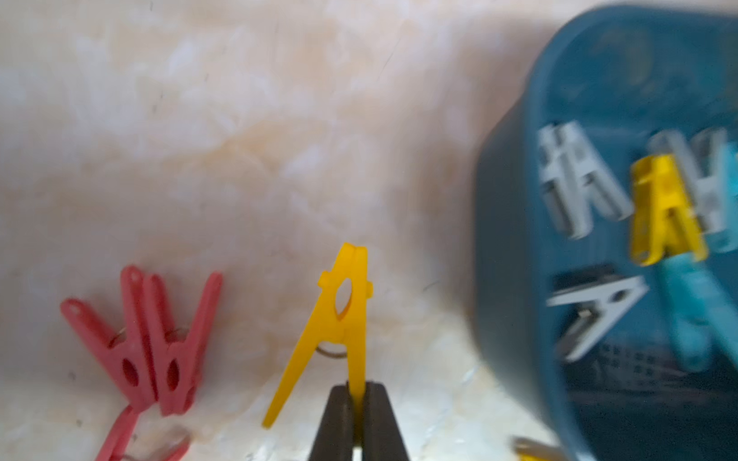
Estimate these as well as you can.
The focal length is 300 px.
Prompt: What's the distance from my viewpoint to the yellow clothespin near <342, 318>?
[A] 5.2 centimetres [B] 9.7 centimetres
Response: B

Prompt: What depth would a depth sensor at the camera report for point <676, 132>?
[A] 18.2 centimetres [B] 10.1 centimetres
Response: A

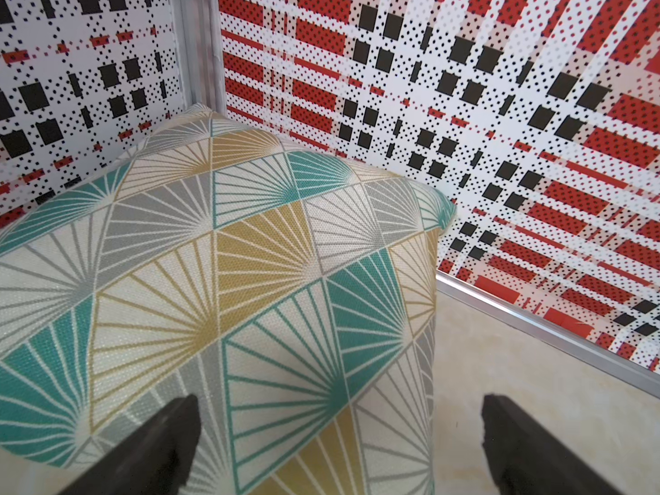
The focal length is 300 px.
Prompt: What's the distance from my viewpoint to the pillow near <227, 277>?
[A] 11.4 centimetres [B] 34.0 centimetres [C] 19.7 centimetres [D] 58.7 centimetres
Response: C

Prompt: What depth would a depth sensor at the camera report for point <390, 153>?
[A] 77.1 centimetres [B] 24.8 centimetres [C] 43.8 centimetres [D] 14.1 centimetres
Response: C

